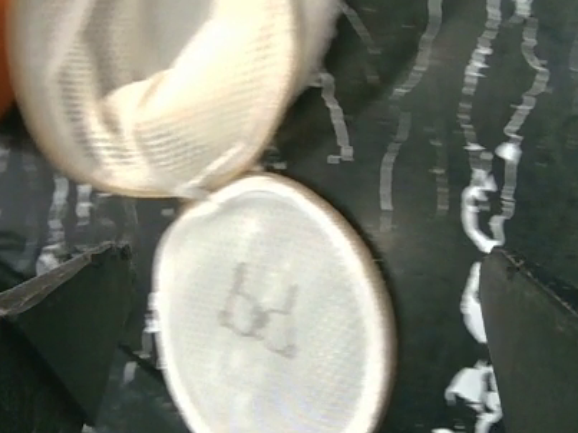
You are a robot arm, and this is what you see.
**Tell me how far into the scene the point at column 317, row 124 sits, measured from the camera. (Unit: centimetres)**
30.4 centimetres

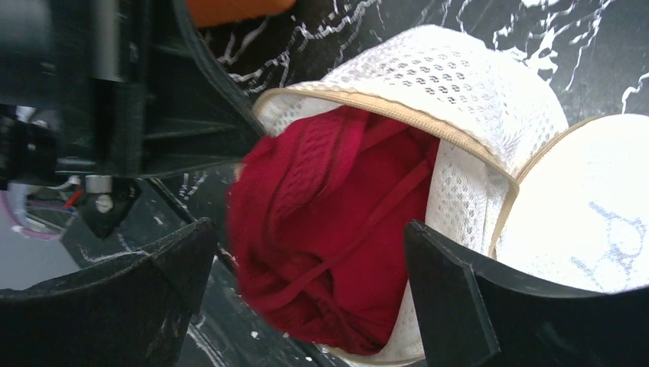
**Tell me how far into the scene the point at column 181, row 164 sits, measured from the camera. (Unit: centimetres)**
17.0 centimetres

